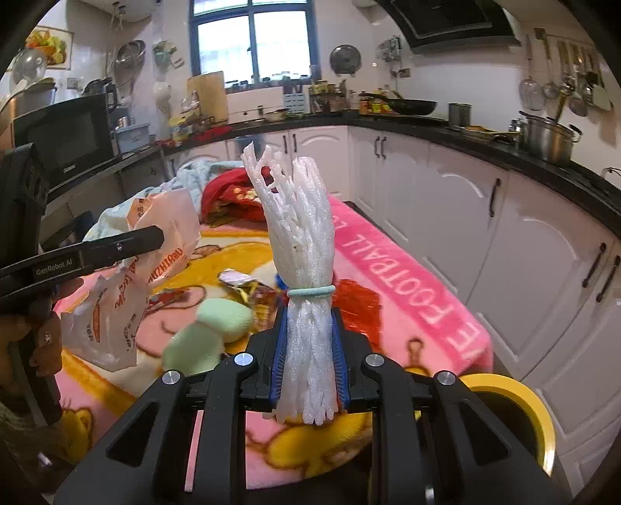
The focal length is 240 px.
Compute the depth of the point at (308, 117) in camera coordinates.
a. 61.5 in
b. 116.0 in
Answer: a.
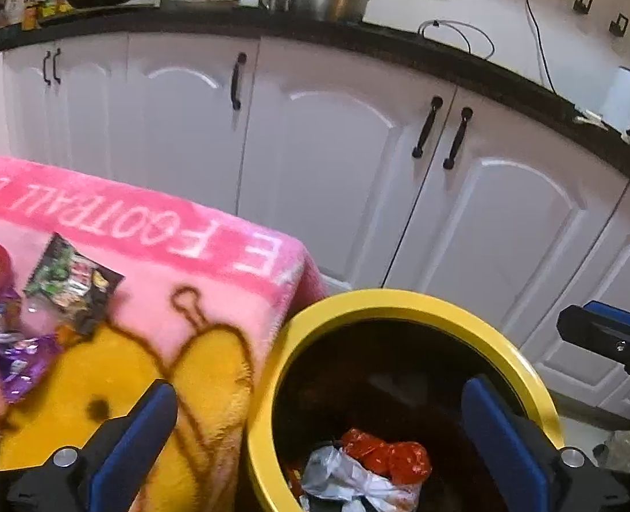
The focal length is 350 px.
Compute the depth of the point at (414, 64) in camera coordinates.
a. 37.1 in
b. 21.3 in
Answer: b.
